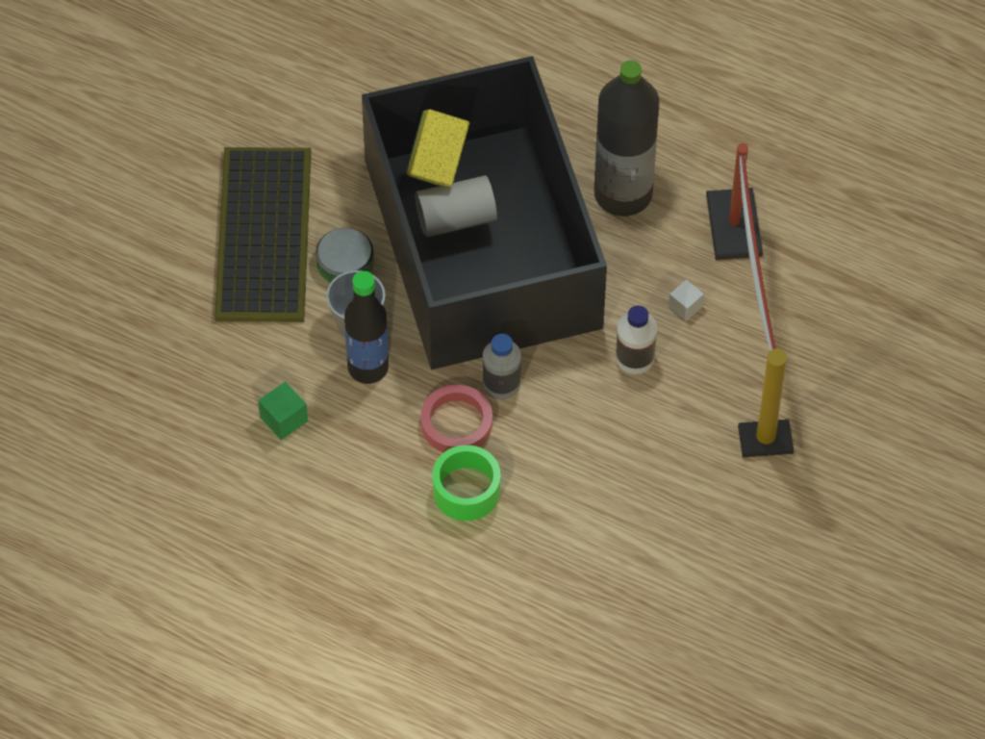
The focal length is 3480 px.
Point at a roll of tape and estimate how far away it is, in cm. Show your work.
Pixel: (450, 396)
Edges: (421, 423), (491, 411)
Size in pixels = sqrt((491 - 421)^2 + (423 - 411)^2) = 71 px
Physical size ≈ 10.2 cm
Distance from the camera = focal length * physical size / size in pixels = 3480 * 10.2 / 71 = 499.9 cm
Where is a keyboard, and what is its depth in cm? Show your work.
Pixel: (264, 235)
Edges: (220, 232), (307, 236)
Size in pixels = sqrt((307 - 220)^2 + (236 - 232)^2) = 87 px
Physical size ≈ 12.9 cm
Distance from the camera = focal length * physical size / size in pixels = 3480 * 12.9 / 87 = 516.0 cm
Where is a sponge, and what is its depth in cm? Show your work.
Pixel: (437, 148)
Edges: (428, 181), (446, 114)
Size in pixels = sqrt((446 - 428)^2 + (181 - 114)^2) = 69 px
Physical size ≈ 10.1 cm
Distance from the camera = focal length * physical size / size in pixels = 3480 * 10.1 / 69 = 509.4 cm
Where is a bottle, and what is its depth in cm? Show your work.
Pixel: (366, 332)
Edges: (345, 328), (387, 326)
Size in pixels = sqrt((387 - 345)^2 + (328 - 326)^2) = 42 px
Physical size ≈ 5.8 cm
Distance from the camera = focal length * physical size / size in pixels = 3480 * 5.8 / 42 = 480.6 cm
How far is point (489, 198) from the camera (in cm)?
505.9
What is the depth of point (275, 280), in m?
5.08
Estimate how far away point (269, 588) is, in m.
4.84
